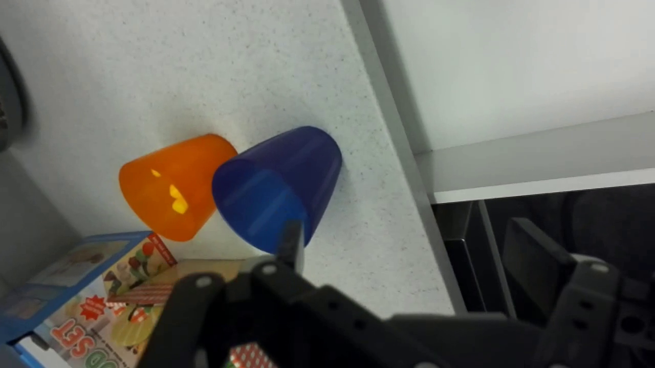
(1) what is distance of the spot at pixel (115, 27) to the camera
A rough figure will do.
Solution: Along the camera's viewing axis, the spot at pixel (115, 27) is 32 centimeters out.
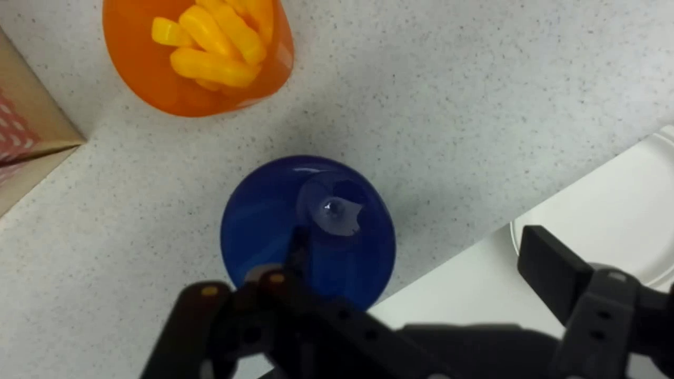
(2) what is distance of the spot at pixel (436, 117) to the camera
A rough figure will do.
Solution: Along the camera's viewing axis, the spot at pixel (436, 117) is 23 centimeters out.
